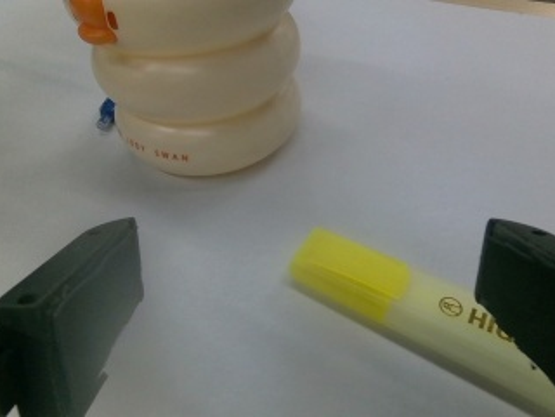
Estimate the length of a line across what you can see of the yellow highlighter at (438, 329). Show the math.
Actual span ~ 2.6 cm
Edge pixels: (425, 356), (461, 288)
Span in pixels = sqrt((461 - 425)**2 + (356 - 288)**2) = 77 px
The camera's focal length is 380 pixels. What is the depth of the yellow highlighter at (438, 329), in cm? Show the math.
Distance from the camera = focal length * actual span / span in pixels = 380 * 2.6 / 77 = 12.8 cm
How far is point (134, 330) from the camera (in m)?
0.141
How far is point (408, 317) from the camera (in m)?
0.127
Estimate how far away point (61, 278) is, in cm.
6.8
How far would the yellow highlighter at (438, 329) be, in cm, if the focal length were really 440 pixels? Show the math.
Distance from the camera = focal length * actual span / span in pixels = 440 * 2.6 / 77 = 14.9 cm
